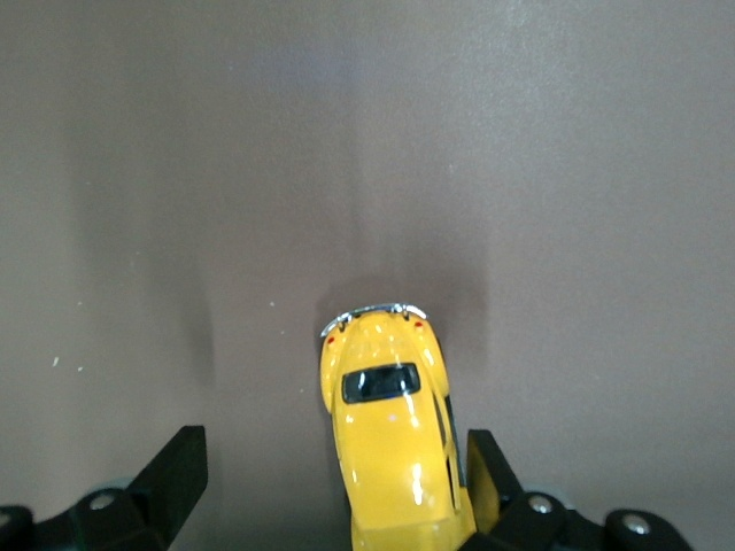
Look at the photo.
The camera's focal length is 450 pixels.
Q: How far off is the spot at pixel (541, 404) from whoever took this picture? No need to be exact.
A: About 175 mm from the camera.
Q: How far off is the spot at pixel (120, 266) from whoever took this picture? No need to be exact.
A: About 181 mm from the camera.
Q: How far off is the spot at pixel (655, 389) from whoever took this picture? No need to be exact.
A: About 172 mm from the camera.
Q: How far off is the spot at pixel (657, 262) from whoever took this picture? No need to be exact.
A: About 169 mm from the camera.
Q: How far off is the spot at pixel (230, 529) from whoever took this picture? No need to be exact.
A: About 186 mm from the camera.
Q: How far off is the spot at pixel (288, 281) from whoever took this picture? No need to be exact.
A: About 177 mm from the camera.
